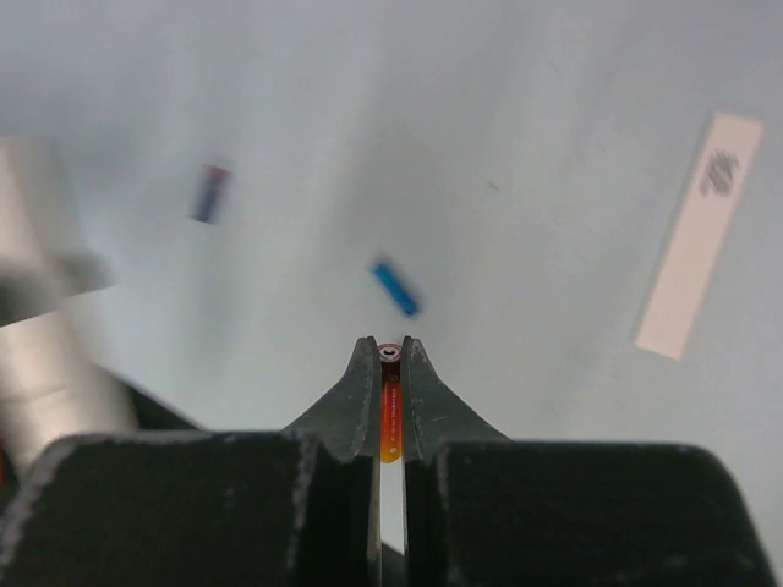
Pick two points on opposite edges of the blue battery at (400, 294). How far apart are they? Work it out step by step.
Real size ≈ 4.4 cm
Edge pixels: (378, 263), (415, 314)
Size in pixels = √((415 - 378)² + (314 - 263)²) = 63 px
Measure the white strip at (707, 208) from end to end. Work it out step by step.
Real size ≈ 15.1 cm
Edge pixels: (656, 351), (741, 116)
Size in pixels = √((741 - 656)² + (351 - 116)²) = 250 px
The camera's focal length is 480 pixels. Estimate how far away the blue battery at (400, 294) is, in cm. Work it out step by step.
Distance = focal length × real size / size in pixels = 480 × 4.4 / 63 = 33.5 cm
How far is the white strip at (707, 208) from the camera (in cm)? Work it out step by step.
Distance = focal length × real size / size in pixels = 480 × 15.1 / 250 = 29.0 cm
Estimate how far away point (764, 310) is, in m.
0.28
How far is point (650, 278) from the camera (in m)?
0.29
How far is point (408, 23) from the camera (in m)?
0.34
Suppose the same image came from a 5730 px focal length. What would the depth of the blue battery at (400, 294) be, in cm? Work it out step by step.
Distance = focal length × real size / size in pixels = 5730 × 4.4 / 63 = 400.2 cm
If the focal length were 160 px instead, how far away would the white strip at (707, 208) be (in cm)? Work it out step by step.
Distance = focal length × real size / size in pixels = 160 × 15.1 / 250 = 9.7 cm
